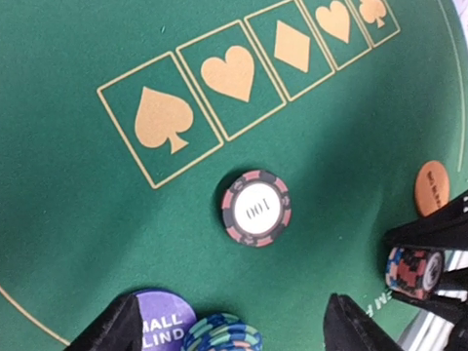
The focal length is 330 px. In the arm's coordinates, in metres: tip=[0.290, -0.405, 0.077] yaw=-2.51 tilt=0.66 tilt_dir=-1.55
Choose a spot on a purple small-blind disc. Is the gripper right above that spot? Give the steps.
Purple small-blind disc: pixel (169, 316)
Going straight down, the gripper lands at: (176, 258)
Error right in the image ≈ -0.006 m
Error up in the image ≈ -0.030 m
Image right, in the arm's axes = (cos(yaw), sin(yaw)) = (cos(-2.51), sin(-2.51)) = (-0.807, -0.590)
Image up, in the arm's axes = (-sin(yaw), cos(yaw)) = (0.590, -0.807)
Move = error right × image right + error up × image up = -0.006 × (-0.807, -0.590) + (-0.030) × (0.590, -0.807) = (-0.013, 0.028) m
New position = tip + move = (0.290, -0.405) + (-0.013, 0.028) = (0.277, -0.377) m
Distance to move = √((-0.013)² + 0.028²) = 0.031 m
Lined up (within 0.02 m)? 0.031 ≥ 0.02, so no
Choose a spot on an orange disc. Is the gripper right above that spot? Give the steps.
Orange disc: pixel (433, 179)
Going straight down, the gripper lands at: (176, 258)
Error right in the image ≈ 0.207 m
Error up in the image ≈ 0.033 m
Image right, in the arm's axes = (cos(yaw), sin(yaw)) = (cos(-2.51), sin(-2.51)) = (-0.807, -0.590)
Image up, in the arm's axes = (-sin(yaw), cos(yaw)) = (0.590, -0.807)
Move = error right × image right + error up × image up = 0.207 × (-0.807, -0.590) + 0.033 × (0.590, -0.807) = (-0.148, -0.149) m
New position = tip + move = (0.290, -0.405) + (-0.148, -0.149) = (0.142, -0.554) m
Distance to move = √((-0.148)² + (-0.149)²) = 0.210 m
Lined up (within 0.02 m)? 0.210 ≥ 0.02, so no
